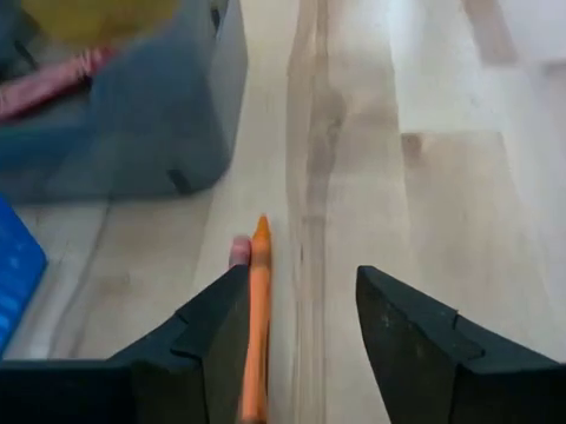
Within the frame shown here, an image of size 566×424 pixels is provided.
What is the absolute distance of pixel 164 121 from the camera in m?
0.144

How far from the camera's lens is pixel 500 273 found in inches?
5.56

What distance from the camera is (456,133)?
0.180 m

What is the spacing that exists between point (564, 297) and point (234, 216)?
129 mm

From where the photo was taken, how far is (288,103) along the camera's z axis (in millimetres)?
209

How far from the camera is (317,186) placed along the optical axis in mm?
175

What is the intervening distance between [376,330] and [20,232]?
147mm

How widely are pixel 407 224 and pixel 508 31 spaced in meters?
0.139

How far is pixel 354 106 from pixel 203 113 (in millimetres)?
84

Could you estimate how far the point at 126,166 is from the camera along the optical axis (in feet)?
0.536

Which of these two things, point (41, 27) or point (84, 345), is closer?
point (84, 345)

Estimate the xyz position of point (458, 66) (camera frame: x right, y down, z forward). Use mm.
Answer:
(92, -77, 203)

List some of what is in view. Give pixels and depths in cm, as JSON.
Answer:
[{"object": "red crayon", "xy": [241, 250], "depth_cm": 15.5}]

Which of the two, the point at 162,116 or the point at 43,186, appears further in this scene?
the point at 43,186

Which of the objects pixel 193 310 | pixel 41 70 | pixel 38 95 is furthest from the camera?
pixel 41 70

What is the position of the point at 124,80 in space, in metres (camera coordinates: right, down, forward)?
(-0.052, -0.043, 0.124)

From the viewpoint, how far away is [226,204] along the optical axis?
178mm

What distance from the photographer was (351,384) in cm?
12.8
